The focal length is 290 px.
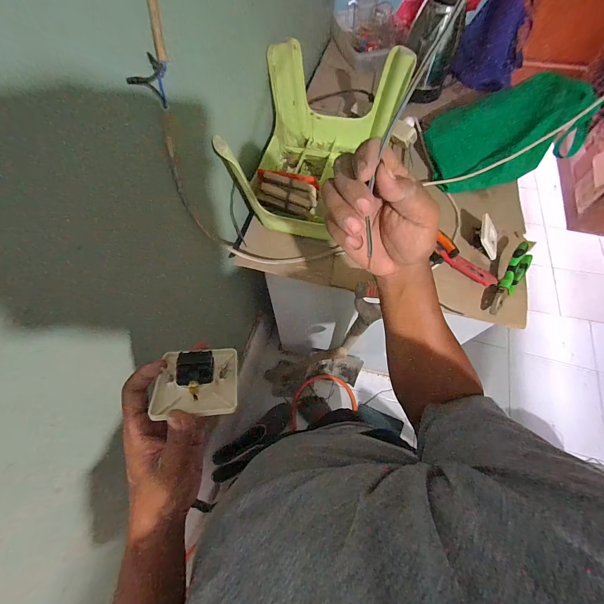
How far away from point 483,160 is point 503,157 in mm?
45

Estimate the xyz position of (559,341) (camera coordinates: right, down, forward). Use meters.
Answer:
(1.352, 0.209, 1.546)

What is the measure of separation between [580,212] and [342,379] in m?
1.747

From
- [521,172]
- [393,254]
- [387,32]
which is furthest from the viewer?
[387,32]

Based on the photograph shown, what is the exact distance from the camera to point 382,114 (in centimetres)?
71.3

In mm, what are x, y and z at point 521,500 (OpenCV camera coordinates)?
(134, 121, 179)

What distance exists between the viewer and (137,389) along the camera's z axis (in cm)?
29.8

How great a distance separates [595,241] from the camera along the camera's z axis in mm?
1726

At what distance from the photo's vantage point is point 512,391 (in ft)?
4.536

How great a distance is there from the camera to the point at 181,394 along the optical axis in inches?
11.70

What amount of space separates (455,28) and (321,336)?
37.70 inches

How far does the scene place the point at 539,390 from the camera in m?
1.333

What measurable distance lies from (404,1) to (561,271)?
5.123 ft

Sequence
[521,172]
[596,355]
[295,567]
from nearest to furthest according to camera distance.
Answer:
[295,567], [521,172], [596,355]

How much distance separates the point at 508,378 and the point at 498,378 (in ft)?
0.149

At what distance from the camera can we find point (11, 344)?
30.6 cm

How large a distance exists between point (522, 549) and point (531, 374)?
1.522 meters

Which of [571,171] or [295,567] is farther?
[571,171]

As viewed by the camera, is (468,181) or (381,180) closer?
(381,180)

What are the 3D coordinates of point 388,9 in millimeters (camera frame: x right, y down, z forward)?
(290, -985, 991)

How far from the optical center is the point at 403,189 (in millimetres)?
238

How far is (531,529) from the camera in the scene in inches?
6.50

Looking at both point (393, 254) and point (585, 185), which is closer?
point (393, 254)
